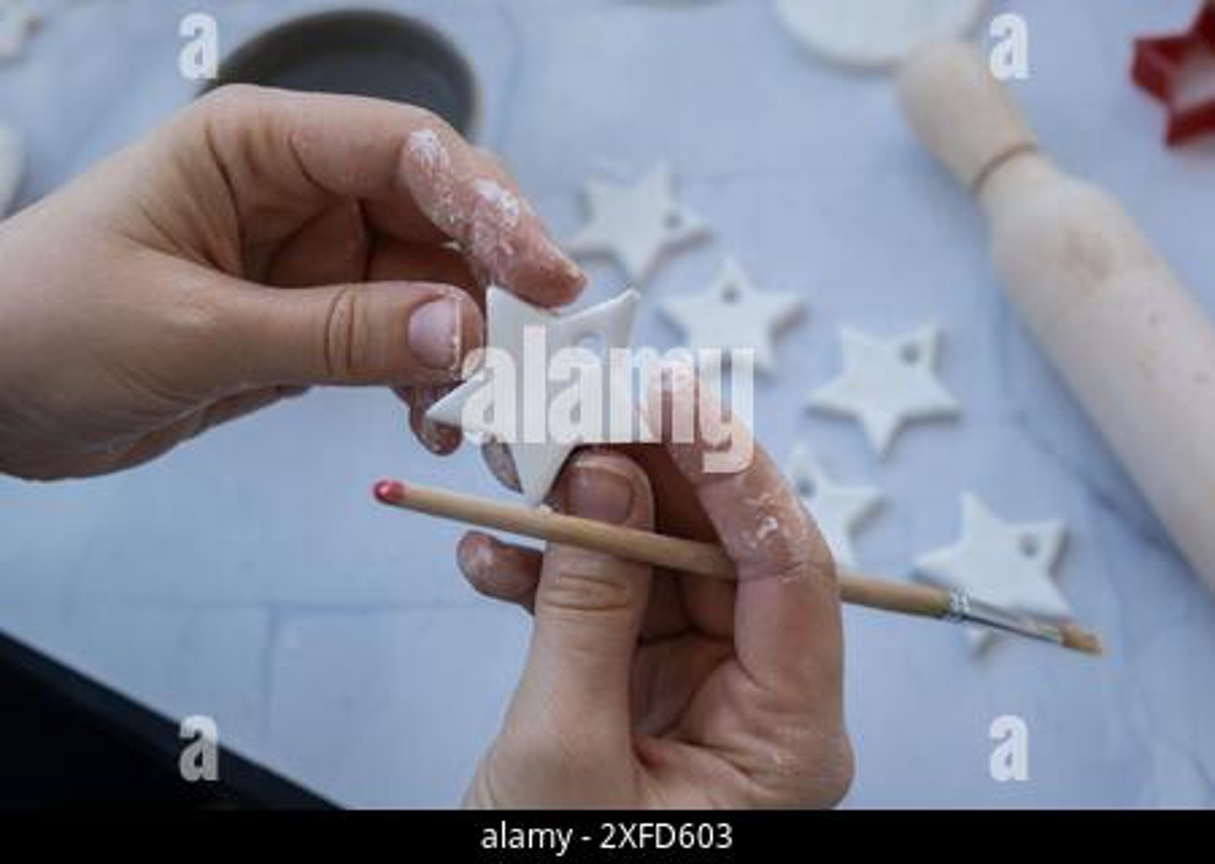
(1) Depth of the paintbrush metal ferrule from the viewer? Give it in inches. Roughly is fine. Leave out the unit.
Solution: 18
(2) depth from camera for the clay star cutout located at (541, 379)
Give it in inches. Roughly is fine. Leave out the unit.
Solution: 16
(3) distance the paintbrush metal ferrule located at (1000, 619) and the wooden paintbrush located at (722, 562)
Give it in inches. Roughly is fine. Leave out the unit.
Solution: 3
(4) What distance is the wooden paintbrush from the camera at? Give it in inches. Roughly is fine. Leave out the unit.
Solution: 16
